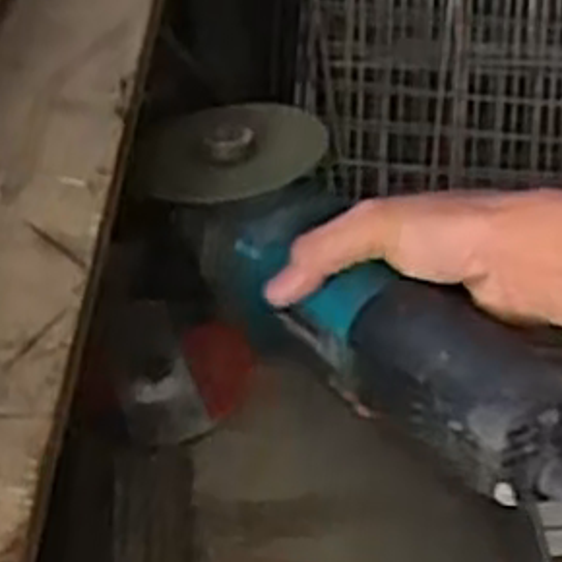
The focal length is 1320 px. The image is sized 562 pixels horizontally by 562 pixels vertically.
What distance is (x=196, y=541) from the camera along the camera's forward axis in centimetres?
59.2

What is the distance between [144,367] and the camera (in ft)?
2.167

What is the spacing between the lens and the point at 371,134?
1391mm

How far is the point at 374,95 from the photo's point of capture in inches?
54.23

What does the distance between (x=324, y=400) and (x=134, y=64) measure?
7.36 inches

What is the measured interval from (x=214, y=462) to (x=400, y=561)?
0.325 ft

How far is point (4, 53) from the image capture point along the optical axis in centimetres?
66.2

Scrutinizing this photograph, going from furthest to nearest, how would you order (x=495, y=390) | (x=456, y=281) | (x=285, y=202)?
(x=285, y=202) > (x=456, y=281) > (x=495, y=390)

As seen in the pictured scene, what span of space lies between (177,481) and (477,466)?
15.9cm

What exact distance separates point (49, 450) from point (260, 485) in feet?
0.490

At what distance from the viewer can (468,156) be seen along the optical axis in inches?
56.19

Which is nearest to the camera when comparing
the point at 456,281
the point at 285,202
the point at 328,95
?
the point at 456,281

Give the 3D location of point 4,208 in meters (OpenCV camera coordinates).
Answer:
(-0.119, -0.032, 0.590)

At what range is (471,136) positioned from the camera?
1.406 m

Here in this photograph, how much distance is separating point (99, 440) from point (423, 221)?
0.183m

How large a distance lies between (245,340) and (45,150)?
13.4 centimetres

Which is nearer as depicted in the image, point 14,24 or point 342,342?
point 342,342

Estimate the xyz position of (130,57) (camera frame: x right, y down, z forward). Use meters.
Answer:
(-0.073, -0.109, 0.655)

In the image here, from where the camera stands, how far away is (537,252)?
542mm

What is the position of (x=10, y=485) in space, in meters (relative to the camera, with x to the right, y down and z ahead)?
(-0.095, 0.073, 0.480)

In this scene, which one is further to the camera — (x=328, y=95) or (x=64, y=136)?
(x=328, y=95)

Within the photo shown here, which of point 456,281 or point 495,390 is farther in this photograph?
point 456,281

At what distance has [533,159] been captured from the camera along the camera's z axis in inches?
56.67
